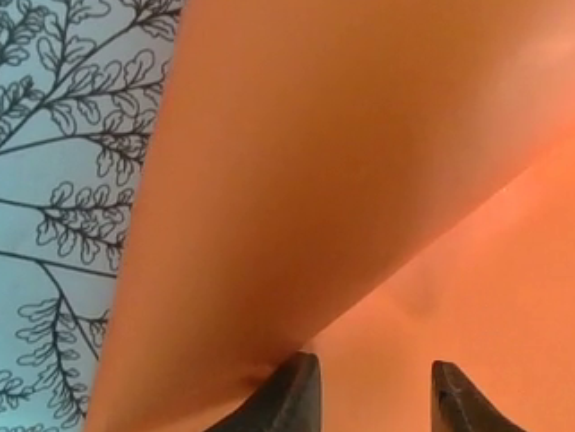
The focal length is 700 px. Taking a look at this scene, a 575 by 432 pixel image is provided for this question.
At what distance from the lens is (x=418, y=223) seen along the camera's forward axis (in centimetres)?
14.5

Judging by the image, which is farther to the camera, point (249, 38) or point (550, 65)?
point (550, 65)

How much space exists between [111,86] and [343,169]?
0.139 ft

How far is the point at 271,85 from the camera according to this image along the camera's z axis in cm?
11.6

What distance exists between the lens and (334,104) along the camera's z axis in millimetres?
122

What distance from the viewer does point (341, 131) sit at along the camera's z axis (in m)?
0.124

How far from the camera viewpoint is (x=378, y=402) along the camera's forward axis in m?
0.161

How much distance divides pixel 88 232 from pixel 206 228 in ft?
0.063

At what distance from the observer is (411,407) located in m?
0.163

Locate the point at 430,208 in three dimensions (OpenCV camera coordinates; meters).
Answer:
(0.030, -0.001, 0.144)

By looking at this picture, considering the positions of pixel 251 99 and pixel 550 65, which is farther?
pixel 550 65

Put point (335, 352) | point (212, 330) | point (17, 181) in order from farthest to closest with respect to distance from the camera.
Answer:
point (335, 352) > point (212, 330) > point (17, 181)

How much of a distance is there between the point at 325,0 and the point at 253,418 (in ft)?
0.217

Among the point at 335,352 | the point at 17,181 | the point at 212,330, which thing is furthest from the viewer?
the point at 335,352

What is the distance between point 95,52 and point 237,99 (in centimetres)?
2.3

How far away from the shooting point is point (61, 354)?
11.8 centimetres

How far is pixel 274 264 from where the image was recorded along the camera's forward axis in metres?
0.130

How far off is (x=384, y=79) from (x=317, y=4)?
0.058 ft

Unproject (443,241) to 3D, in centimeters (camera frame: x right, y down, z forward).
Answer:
(3.7, 0.6, 16.3)

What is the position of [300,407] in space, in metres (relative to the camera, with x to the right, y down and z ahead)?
(0.002, 0.032, 0.115)

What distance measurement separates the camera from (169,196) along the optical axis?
0.382ft

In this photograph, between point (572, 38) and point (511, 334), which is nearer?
point (572, 38)

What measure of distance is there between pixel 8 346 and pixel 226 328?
0.037 m
